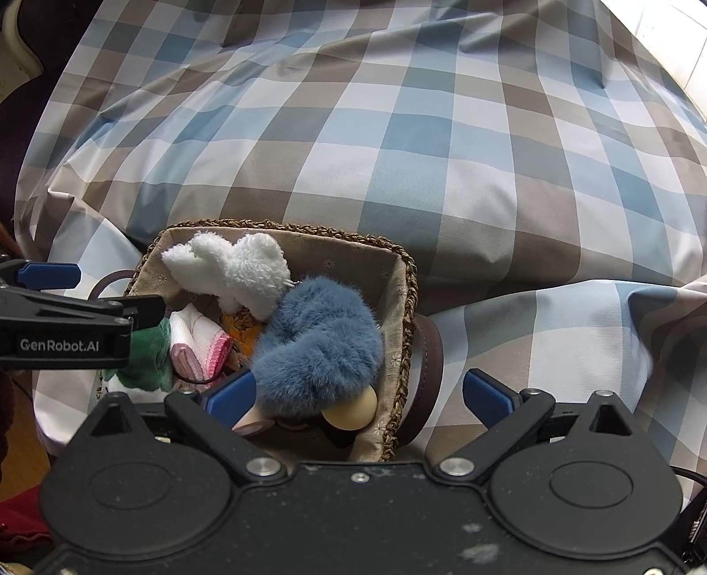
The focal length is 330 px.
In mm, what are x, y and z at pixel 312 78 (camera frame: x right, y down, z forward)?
(-60, -268, 347)

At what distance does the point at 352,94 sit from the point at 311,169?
0.426 feet

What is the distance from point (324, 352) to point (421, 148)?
7.99 inches

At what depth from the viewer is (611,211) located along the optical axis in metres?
0.239

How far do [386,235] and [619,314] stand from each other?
0.179 metres

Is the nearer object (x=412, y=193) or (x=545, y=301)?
(x=545, y=301)

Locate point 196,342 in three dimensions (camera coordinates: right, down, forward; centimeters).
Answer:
(-12.9, 3.9, 23.5)

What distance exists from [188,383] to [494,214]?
0.886 ft

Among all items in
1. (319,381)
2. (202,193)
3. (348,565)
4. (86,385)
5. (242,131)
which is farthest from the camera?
(242,131)

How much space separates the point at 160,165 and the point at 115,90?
1.088 ft

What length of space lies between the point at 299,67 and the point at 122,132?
0.906 feet

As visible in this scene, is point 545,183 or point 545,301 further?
point 545,183

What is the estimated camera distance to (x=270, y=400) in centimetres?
17.5

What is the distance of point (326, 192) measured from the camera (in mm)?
261

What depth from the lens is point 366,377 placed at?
0.600ft

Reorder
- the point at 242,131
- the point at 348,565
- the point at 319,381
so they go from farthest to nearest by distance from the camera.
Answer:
the point at 242,131 → the point at 319,381 → the point at 348,565

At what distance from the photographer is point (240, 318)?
10.08 inches

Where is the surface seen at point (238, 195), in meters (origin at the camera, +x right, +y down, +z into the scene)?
(-0.109, -0.085, 0.270)

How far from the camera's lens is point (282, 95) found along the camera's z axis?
0.332 metres

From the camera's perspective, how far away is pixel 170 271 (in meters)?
0.267

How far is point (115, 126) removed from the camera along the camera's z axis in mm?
356

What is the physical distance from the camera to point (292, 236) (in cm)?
24.5

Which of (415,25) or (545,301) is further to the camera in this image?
(415,25)
